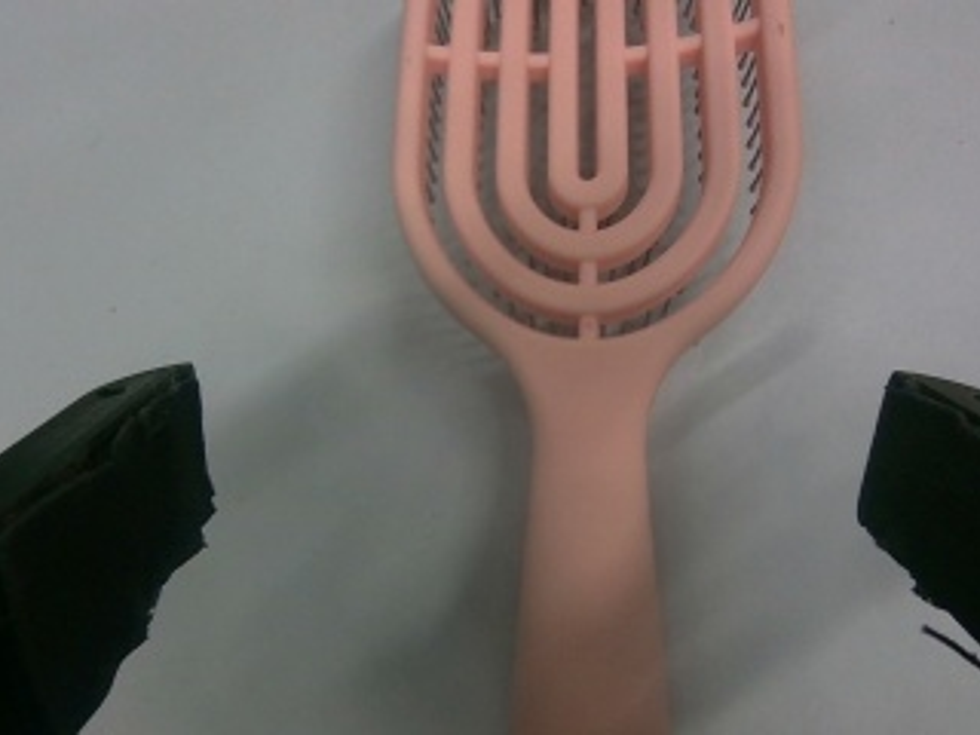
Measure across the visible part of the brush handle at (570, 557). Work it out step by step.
Physical size ≈ 2.1 cm
Edges: (525, 557), (653, 557)
Size in pixels = 653 - 525 = 128 px
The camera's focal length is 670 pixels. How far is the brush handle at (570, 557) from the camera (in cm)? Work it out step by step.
Distance = focal length × physical size / size in pixels = 670 × 2.1 / 128 = 11.0 cm
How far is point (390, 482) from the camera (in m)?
0.146
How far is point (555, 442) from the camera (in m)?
0.116
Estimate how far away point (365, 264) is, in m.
0.161
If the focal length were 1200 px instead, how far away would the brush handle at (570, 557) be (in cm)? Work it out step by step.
Distance = focal length × physical size / size in pixels = 1200 × 2.1 / 128 = 19.7 cm
